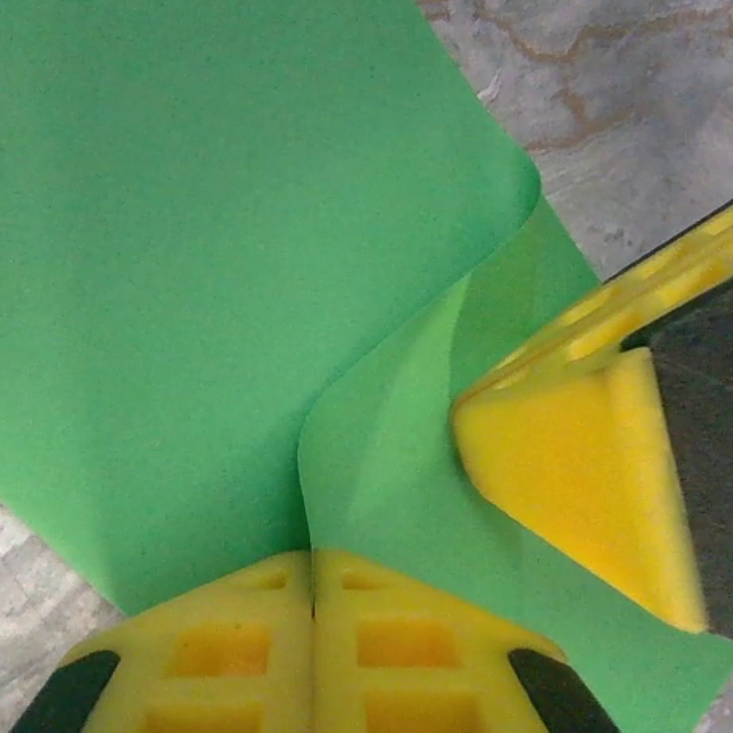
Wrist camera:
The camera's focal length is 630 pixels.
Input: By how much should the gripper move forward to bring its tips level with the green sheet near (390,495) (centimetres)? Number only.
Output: 1.1
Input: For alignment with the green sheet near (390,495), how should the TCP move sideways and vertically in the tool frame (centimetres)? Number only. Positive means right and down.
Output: [1.3, -0.8]
